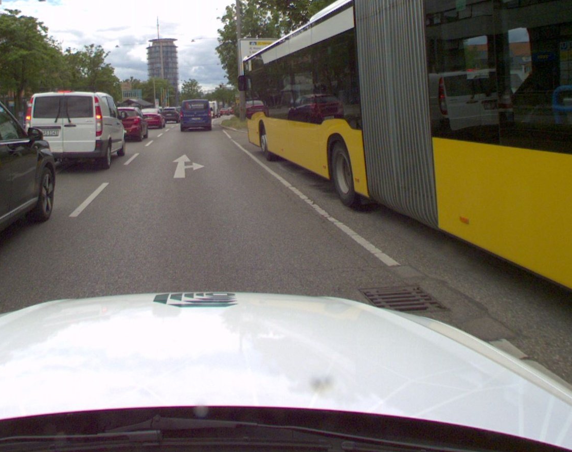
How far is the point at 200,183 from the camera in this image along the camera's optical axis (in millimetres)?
9732

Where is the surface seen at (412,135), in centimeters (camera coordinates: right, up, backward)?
(123, 92, -530)

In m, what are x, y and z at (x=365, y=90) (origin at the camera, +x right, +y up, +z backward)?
(0.95, 1.63, -6.22)

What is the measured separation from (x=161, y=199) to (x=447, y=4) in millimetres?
5295

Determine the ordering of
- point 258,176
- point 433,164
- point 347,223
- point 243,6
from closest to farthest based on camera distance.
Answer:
point 433,164 → point 347,223 → point 258,176 → point 243,6

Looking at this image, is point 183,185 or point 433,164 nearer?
point 433,164

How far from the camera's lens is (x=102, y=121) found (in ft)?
34.6

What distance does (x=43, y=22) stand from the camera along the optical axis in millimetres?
48468

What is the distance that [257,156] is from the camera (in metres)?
14.3

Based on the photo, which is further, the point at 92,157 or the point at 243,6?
the point at 243,6

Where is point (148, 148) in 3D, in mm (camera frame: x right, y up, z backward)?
(-4879, 2559, -16986)

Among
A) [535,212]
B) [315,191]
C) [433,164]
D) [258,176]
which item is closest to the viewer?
[535,212]

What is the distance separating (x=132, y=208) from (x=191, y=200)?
3.24 ft

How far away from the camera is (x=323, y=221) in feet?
22.1

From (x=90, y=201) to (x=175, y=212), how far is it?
1688 mm

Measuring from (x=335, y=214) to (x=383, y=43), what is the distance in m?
2.46

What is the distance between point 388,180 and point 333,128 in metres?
1.79

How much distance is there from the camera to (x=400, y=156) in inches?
224

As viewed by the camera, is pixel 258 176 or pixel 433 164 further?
pixel 258 176

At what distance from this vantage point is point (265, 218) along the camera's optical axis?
6881 mm

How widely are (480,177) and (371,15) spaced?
2478 mm

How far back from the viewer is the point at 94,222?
6.57 metres

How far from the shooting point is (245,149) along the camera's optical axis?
1633cm
